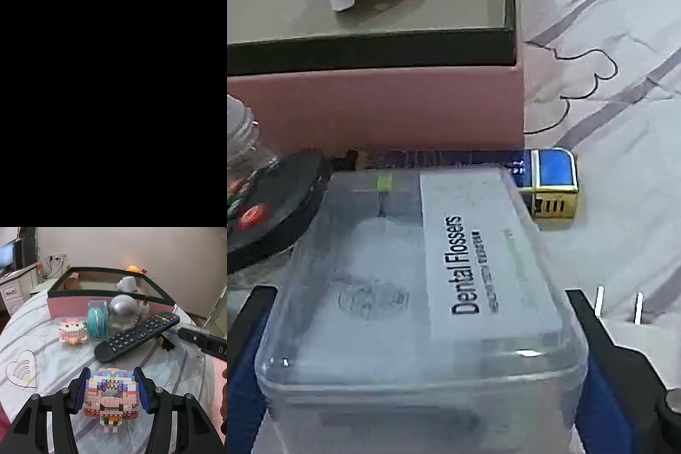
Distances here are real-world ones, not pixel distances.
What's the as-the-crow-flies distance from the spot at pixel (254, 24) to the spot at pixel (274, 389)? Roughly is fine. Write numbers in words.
twenty-five centimetres
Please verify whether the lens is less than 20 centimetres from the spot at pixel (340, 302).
yes
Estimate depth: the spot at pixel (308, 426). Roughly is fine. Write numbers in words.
nine centimetres
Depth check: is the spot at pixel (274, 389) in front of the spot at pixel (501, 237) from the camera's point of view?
yes
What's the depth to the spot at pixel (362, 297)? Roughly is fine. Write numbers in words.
eleven centimetres
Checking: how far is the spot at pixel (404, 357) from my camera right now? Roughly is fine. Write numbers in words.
nine centimetres
